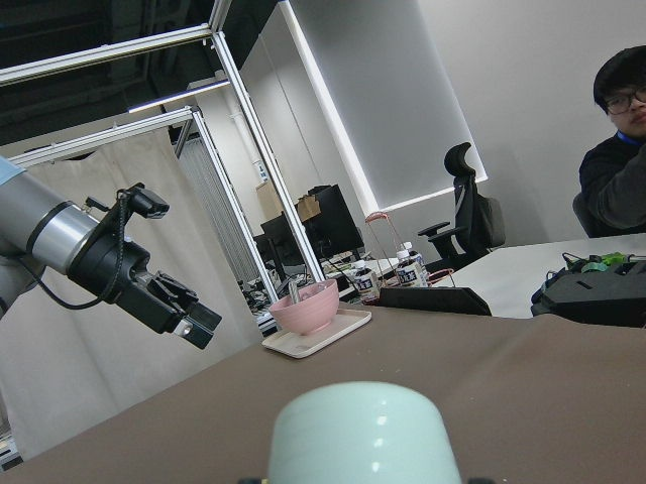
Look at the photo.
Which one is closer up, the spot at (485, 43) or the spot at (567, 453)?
The spot at (567, 453).
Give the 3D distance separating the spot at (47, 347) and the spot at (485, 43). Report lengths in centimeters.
277 centimeters.
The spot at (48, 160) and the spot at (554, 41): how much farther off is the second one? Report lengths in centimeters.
64 centimeters.
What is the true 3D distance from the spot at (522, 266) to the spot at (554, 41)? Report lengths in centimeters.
167 centimeters.
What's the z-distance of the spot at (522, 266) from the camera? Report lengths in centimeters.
139 centimeters.
